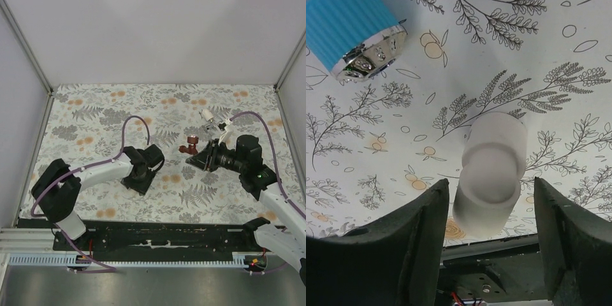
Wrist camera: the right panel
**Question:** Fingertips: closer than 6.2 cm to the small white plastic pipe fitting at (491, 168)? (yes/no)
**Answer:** yes

